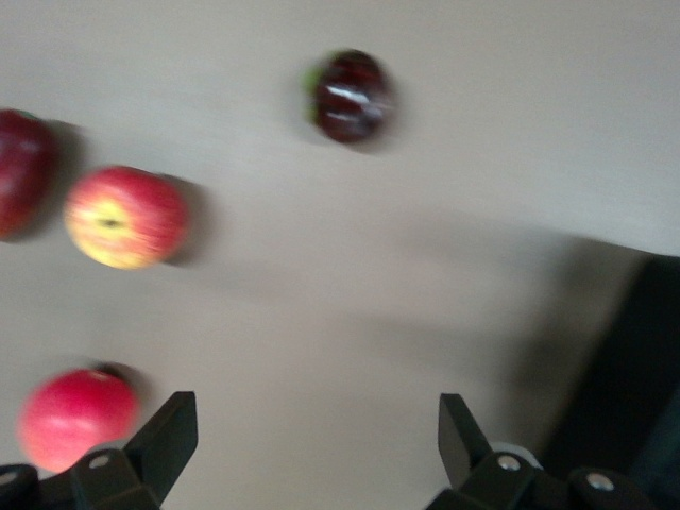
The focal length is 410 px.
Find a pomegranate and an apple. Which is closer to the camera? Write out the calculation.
Pomegranate: at (74, 420), depth ≈ 30.5 cm
Apple: at (125, 216), depth ≈ 27.6 cm
Compare the depths: 27.6 < 30.5
Closer to the camera: apple
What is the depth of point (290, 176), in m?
0.327
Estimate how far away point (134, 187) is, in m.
0.275
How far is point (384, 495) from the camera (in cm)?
36.8
